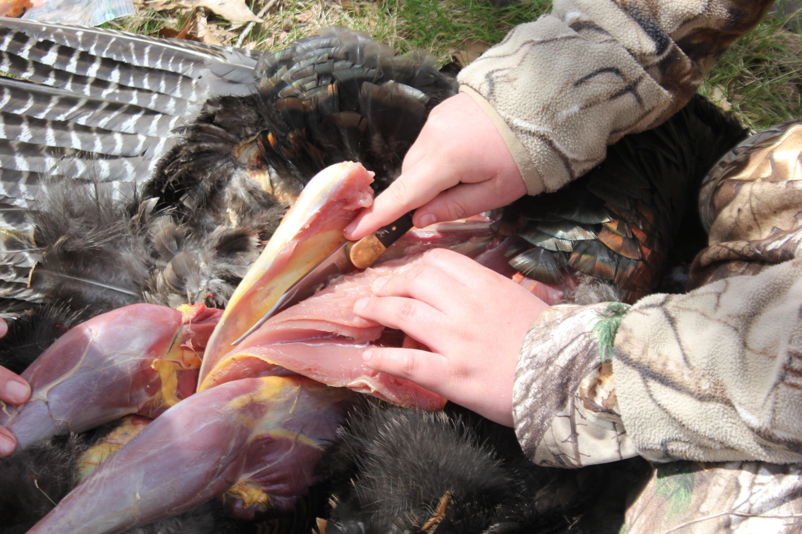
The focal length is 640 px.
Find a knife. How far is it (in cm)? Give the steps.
Position in the image: (338, 266)
Opposite edges: (232, 343), (410, 218)
Size in pixels = √((410 - 232)² + (343 - 218)²) = 218 px
Actual size ≈ 14.3 cm
Distance = focal length × actual size / size in pixels = 640 × 14.3 / 218 = 42.0 cm
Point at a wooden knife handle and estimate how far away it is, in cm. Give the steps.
Position in the image: (378, 242)
Opposite edges: (351, 262), (411, 217)
Size in pixels = √((411 - 351)² + (262 - 217)²) = 75 px
Actual size ≈ 4.9 cm
Distance = focal length × actual size / size in pixels = 640 × 4.9 / 75 = 41.8 cm
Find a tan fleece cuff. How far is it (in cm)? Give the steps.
Position in the image: (511, 144)
Opposite edges: (465, 85), (542, 191)
Size in pixels = √((542 - 465)² + (191 - 85)²) = 131 px
Actual size ≈ 8.0 cm
Distance = focal length × actual size / size in pixels = 640 × 8.0 / 131 = 39.1 cm
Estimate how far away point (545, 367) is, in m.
0.333
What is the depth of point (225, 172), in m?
0.512
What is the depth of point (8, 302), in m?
0.456
